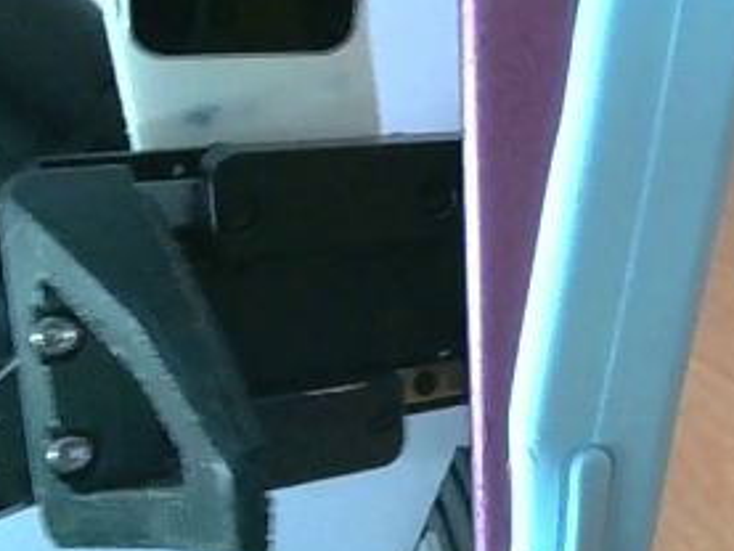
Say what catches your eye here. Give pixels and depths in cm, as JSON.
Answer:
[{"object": "pale blue case", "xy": [658, 54], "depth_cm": 5.8}]

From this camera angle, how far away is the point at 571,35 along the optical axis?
62mm

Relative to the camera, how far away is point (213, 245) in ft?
0.65

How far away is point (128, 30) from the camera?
0.628 ft

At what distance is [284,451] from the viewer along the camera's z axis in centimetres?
21.2

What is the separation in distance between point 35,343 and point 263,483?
0.06 m

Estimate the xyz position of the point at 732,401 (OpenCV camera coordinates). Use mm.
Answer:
(161, 56, 440)

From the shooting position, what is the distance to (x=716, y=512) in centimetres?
42.4

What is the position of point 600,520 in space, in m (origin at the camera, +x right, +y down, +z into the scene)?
(0.016, 0.016, 0.068)

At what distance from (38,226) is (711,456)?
0.35 meters

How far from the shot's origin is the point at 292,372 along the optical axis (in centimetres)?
21.1

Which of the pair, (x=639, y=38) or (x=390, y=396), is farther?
(x=390, y=396)

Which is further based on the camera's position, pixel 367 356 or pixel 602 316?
pixel 367 356

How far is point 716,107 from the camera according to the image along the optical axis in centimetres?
5.9

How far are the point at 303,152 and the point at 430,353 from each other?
0.174 ft

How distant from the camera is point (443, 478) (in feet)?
2.63

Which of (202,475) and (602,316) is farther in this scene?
(202,475)
